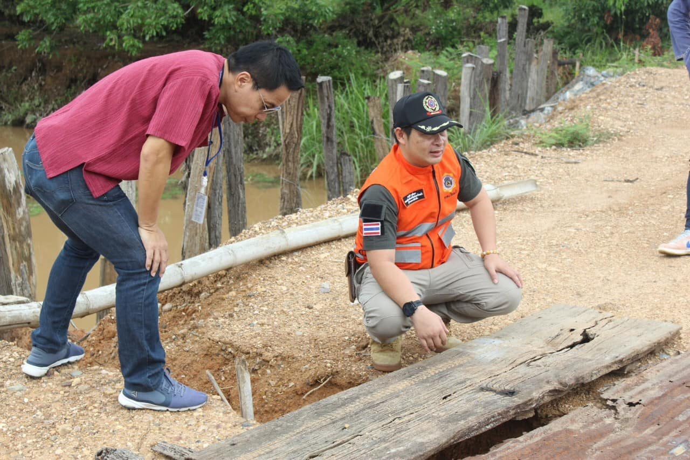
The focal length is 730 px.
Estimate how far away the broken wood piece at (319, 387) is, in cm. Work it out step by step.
Opposite edges: (302, 398), (332, 376)
Real size: about 17.7 cm
Apparent size = sqrt((332 - 302)^2 + (398 - 376)^2) = 37 px
Distance = focal length * real size / apparent size = 730 * 17.7 / 37 = 349.2 cm
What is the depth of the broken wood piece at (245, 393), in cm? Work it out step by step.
Opposite edges: (240, 357), (248, 421)
Real size: about 26.2 cm
Apparent size = sqrt((248 - 240)^2 + (421 - 357)^2) = 64 px
Distance = focal length * real size / apparent size = 730 * 26.2 / 64 = 298.8 cm
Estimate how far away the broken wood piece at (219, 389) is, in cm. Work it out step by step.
Opposite edges: (207, 370), (230, 408)
Real size: about 20.1 cm
Apparent size = sqrt((230 - 207)^2 + (408 - 370)^2) = 44 px
Distance = focal length * real size / apparent size = 730 * 20.1 / 44 = 333.5 cm
